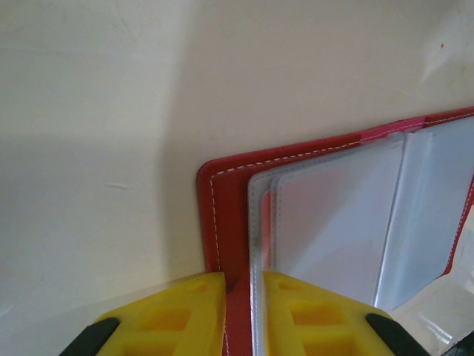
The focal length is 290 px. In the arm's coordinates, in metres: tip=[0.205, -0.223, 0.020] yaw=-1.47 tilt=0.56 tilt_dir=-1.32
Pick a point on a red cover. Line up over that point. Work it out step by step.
Red cover: pixel (223, 178)
Going straight down, the gripper lands at: (239, 283)
Gap right in the picture ≈ -0.004 m
Gap up in the picture ≈ 0.038 m
Picture right, in the arm's axes = (cos(yaw), sin(yaw)) = (cos(-1.47), sin(-1.47)) = (0.101, -0.995)
Picture up, in the arm's axes = (-sin(yaw), cos(yaw)) = (0.995, 0.101)
Move = gap right × picture right + gap up × picture up = -0.004 × (0.101, -0.995) + 0.038 × (0.995, 0.101) = (0.037, 0.008) m
Goal = tip + move = (0.205, -0.223) + (0.037, 0.008) = (0.242, -0.215) m
Distance to move = √(0.037² + 0.008²) = 0.038 m
Lined up already (within 0.02 m)? 0.038 ≥ 0.02, so no
